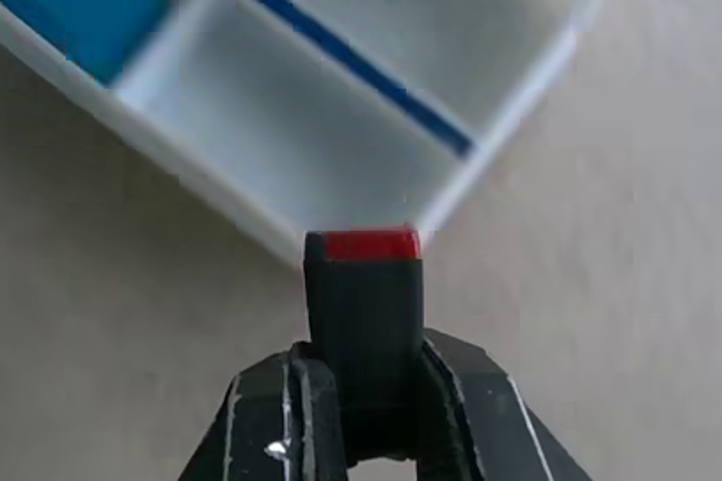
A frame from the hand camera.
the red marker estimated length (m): 0.029
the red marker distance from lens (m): 0.087
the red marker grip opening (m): 0.013
